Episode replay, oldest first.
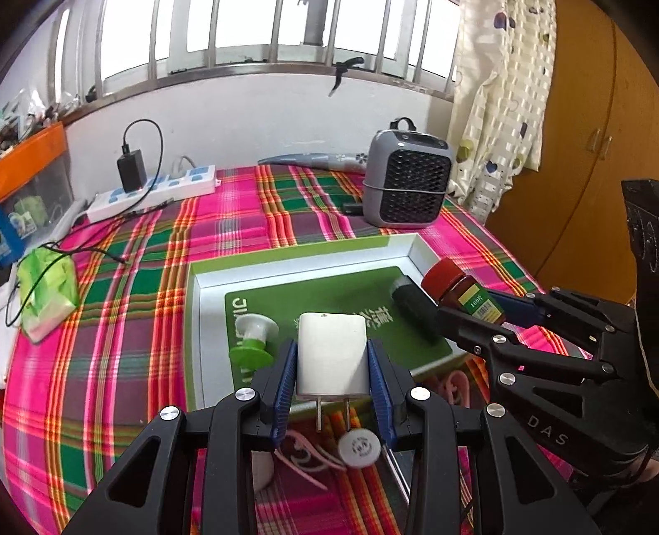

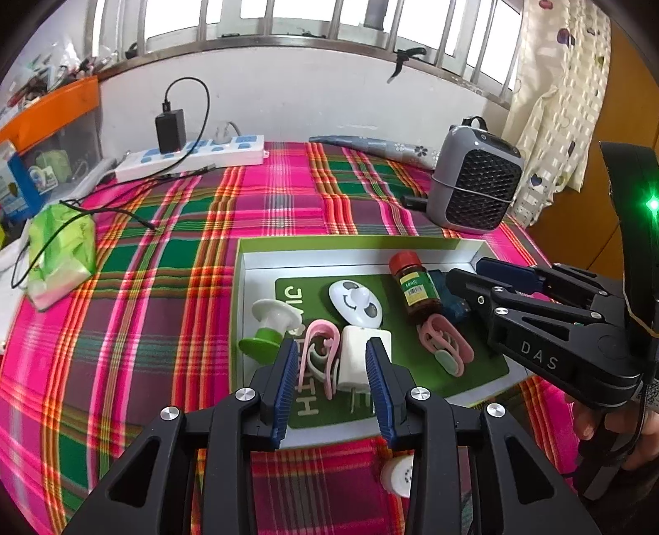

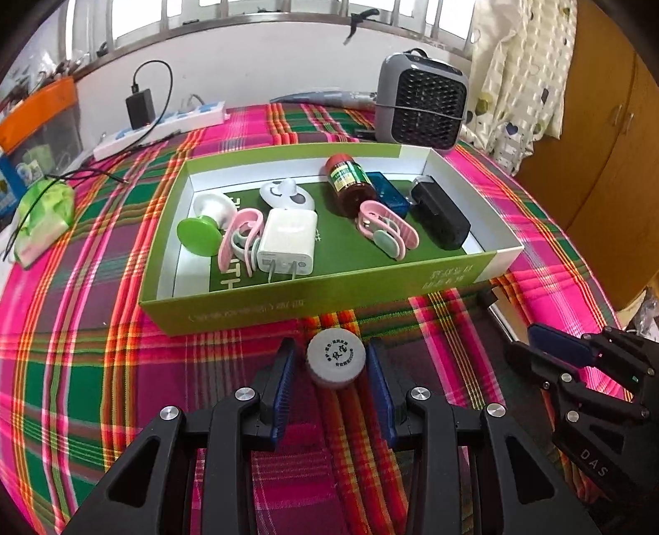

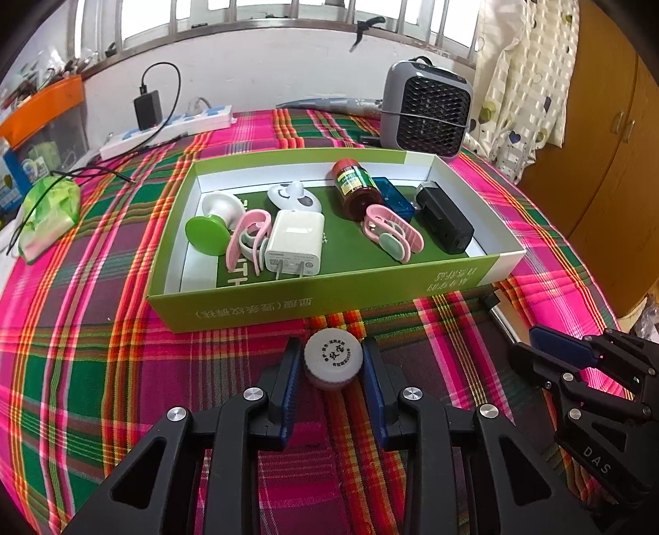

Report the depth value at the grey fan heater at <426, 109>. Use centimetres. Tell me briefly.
24.3 centimeters from the camera.
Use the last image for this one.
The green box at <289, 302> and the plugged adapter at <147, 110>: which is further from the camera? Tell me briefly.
The plugged adapter, I'd say.
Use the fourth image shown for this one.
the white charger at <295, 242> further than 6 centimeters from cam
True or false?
true
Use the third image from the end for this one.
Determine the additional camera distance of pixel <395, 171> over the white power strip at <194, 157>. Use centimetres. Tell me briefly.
Roughly 8.9 centimeters.
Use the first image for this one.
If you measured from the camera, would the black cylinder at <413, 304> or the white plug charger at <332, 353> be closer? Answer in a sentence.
It's the white plug charger.
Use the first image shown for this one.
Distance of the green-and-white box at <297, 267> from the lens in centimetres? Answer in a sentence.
It's about 25.1 centimeters away.
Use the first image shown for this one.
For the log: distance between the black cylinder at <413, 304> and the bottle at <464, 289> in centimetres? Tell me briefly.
Roughly 8.3 centimeters in a straight line.
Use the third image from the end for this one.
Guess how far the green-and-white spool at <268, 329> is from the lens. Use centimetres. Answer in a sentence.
I'd estimate 14.5 centimeters.
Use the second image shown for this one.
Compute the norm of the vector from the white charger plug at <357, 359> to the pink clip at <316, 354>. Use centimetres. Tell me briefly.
Estimated: 2.5 centimeters.
